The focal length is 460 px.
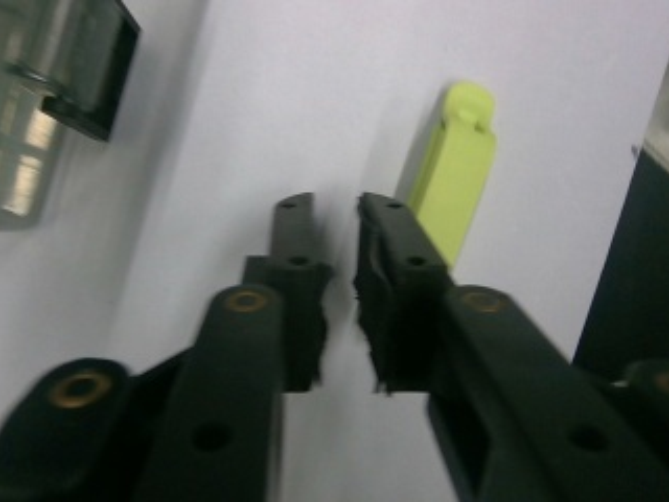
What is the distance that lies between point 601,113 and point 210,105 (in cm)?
10.5

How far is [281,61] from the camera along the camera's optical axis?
0.111m

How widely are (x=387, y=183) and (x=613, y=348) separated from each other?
109 millimetres

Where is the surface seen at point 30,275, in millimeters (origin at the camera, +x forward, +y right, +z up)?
(102, -72, -6)

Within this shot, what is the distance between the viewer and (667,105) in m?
0.190

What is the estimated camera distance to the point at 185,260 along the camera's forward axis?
0.109 meters

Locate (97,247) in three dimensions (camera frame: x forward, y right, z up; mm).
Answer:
(105, -57, 1)

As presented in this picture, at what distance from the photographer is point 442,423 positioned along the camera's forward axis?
7.5 cm

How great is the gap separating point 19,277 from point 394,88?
0.335 feet

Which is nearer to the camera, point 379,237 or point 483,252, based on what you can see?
point 379,237

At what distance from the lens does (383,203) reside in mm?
98

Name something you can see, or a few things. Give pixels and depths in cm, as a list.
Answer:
- small yellow-green plastic clip (454, 174): 11.1 cm

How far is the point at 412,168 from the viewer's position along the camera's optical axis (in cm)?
11.9

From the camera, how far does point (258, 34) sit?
110 mm

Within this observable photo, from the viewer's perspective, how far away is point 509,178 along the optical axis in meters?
0.124

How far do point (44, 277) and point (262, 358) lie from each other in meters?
0.072

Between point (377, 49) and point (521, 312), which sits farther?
point (377, 49)

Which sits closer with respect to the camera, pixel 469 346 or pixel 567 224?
pixel 469 346
